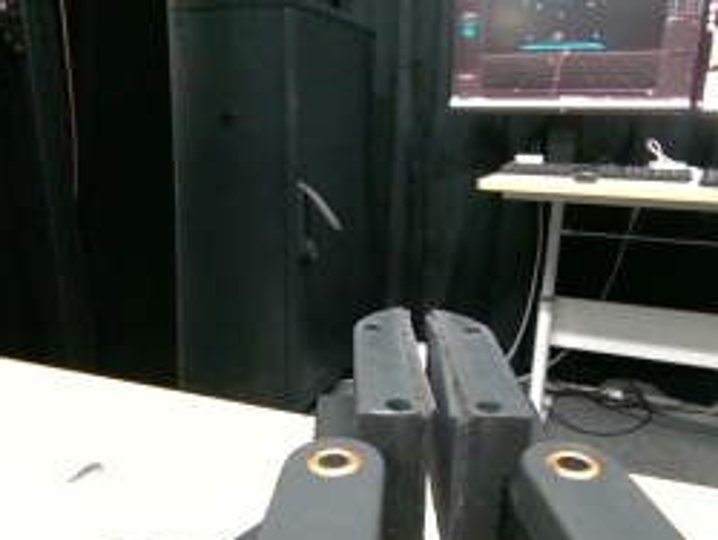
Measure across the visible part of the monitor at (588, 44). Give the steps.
Actual span ~ 58.6 cm
Opposite edges: (455, 44), (699, 44)
Span in pixels = 699 - 455 = 244 px
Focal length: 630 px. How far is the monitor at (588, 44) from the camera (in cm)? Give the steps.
Distance from the camera = focal length * actual span / span in pixels = 630 * 58.6 / 244 = 151.3 cm
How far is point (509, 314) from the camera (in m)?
2.023
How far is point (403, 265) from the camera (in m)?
2.155
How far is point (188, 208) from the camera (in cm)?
149.5
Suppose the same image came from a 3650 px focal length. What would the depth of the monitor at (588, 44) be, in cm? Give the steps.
Distance from the camera = focal length * actual span / span in pixels = 3650 * 58.6 / 244 = 876.6 cm
